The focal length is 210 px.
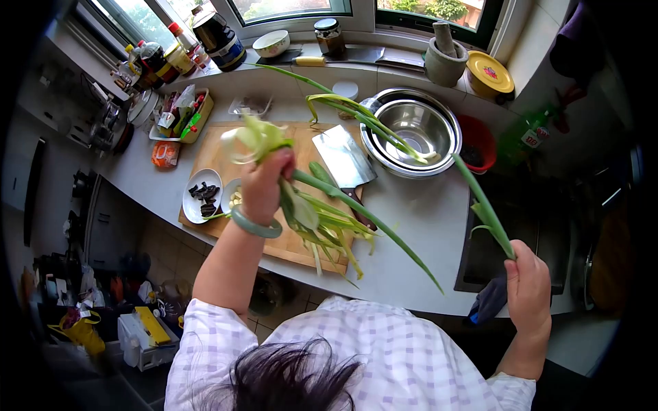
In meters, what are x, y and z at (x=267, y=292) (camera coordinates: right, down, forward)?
(-0.322, 0.547, 1.098)

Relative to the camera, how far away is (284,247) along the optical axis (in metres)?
0.523

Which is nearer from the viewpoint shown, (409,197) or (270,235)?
(270,235)

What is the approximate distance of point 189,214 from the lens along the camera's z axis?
0.575 m

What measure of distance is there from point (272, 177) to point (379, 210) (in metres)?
0.365

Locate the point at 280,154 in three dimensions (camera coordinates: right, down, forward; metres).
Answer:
(-0.046, -0.046, 0.223)

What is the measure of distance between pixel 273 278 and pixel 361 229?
970 millimetres

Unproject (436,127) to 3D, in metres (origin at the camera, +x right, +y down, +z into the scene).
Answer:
(0.299, -0.184, 0.478)

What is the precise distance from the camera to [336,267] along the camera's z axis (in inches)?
19.12

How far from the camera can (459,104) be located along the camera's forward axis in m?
0.445

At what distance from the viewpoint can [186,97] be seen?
62.4 centimetres

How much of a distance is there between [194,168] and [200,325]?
1.996ft

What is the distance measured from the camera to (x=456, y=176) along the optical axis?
48.2cm

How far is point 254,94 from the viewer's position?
0.720 m

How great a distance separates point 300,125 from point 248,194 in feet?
1.396

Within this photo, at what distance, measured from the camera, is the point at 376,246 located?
0.486 m

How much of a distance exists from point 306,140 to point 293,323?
1.530 feet

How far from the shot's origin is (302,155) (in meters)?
0.585

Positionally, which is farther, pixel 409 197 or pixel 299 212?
pixel 409 197

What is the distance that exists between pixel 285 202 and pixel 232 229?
7.9 cm
